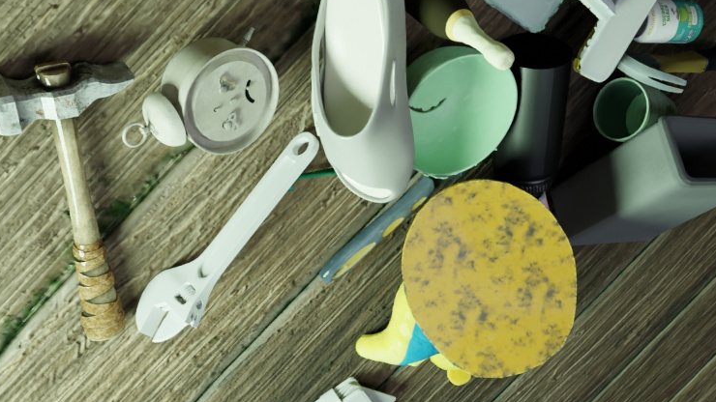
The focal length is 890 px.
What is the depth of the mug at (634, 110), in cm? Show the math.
Opposite edges: (599, 133), (665, 93)
Physical span across the view ≈ 10.3 cm
Span in pixels = √((665 − 599)² + (133 − 93)²) = 77 px
Distance = focal length × physical span ÷ span in pixels = 890 × 10.3 ÷ 77 = 119.1 cm
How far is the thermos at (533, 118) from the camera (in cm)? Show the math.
Opposite edges: (538, 33), (526, 191)
Physical span across the view ≈ 19.2 cm
Span in pixels = √((538 − 526)² + (191 − 33)²) = 158 px
Distance = focal length × physical span ÷ span in pixels = 890 × 19.2 ÷ 158 = 108.2 cm
